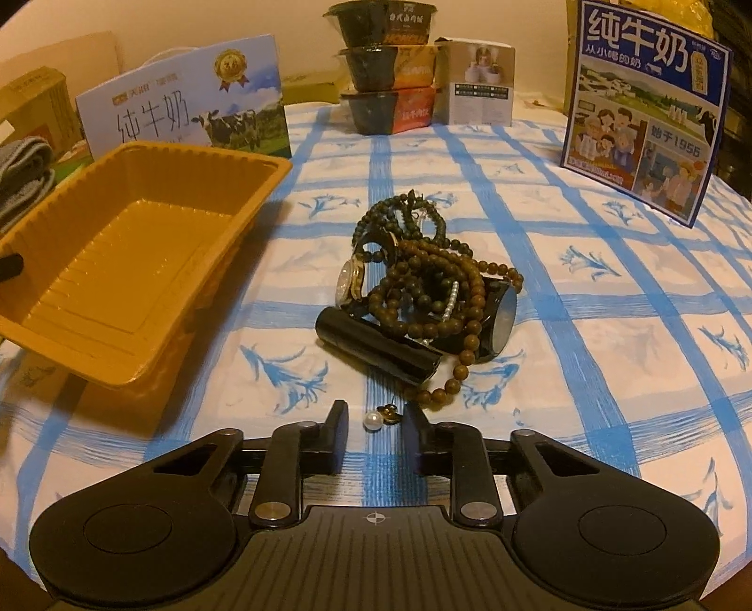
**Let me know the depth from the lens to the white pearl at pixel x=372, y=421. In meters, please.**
0.165 meters

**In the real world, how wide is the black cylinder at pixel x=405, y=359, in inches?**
0.7 inches

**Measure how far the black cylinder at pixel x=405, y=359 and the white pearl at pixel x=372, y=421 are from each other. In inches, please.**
1.3 inches

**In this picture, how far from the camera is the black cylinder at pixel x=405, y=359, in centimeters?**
17.1 centimeters

